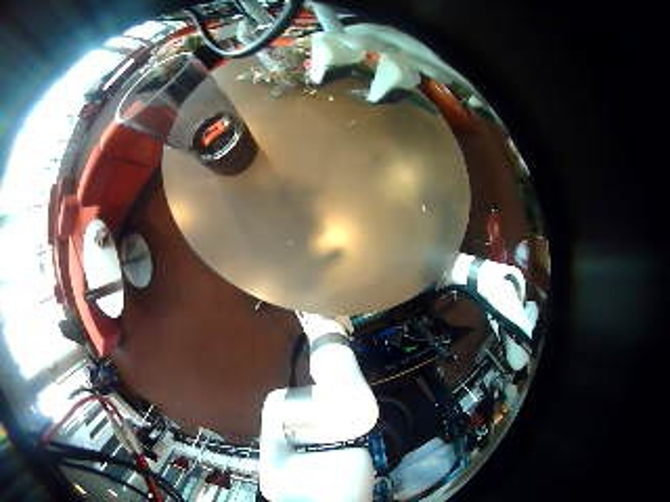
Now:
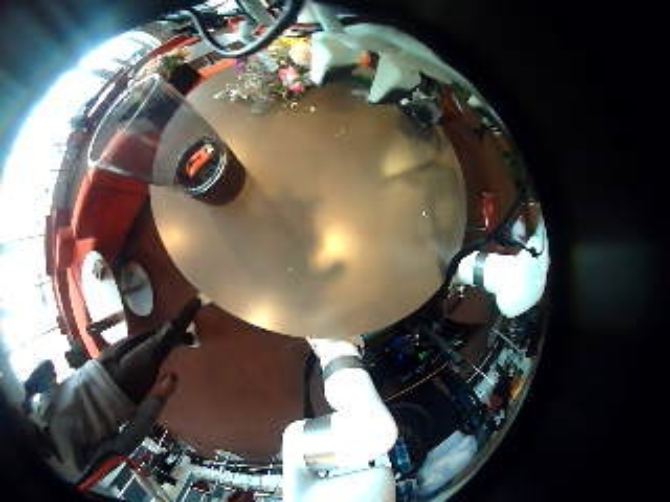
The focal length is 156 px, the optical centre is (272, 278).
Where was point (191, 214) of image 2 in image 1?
[200, 182]
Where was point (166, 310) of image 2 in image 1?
[164, 283]
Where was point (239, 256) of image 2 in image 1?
[243, 226]
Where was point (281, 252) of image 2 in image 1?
[283, 226]
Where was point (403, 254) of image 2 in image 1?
[399, 244]
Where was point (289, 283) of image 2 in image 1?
[288, 256]
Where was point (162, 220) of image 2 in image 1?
[171, 187]
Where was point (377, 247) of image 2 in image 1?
[375, 234]
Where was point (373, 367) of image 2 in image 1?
[359, 351]
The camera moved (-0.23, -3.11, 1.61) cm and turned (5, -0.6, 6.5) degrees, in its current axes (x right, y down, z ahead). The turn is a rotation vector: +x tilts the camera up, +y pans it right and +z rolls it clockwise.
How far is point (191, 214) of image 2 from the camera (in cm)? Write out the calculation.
Same point in image 1: (200, 182)
Lens distortion: too large to triangulate
Depth by eye: about 32.1 cm
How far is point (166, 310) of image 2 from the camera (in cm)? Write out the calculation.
Same point in image 1: (164, 283)
Lens distortion: too large to triangulate
Depth by eye: about 145.7 cm
